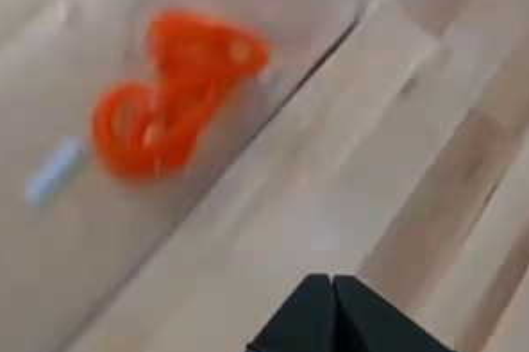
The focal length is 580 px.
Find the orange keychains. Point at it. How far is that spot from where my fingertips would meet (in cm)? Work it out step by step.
Where the fingertips would meet: at (340, 306), depth ≈ 11.0 cm
Orange keychains: at (176, 90), depth ≈ 31.2 cm
Forward = object depth - fingertip depth = 31.2 - 11.0 = 20.2 cm
Right of the fingertips ≈ -7.0 cm
Down from the fingertips ≈ -8.1 cm
Total distance = √(forward² + right² + down²) = √(20.2² + (-7.0)² + (-8.1)²) = 22.9 cm
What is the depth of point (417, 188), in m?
0.357
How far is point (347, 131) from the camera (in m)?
0.354
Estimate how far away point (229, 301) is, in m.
0.306
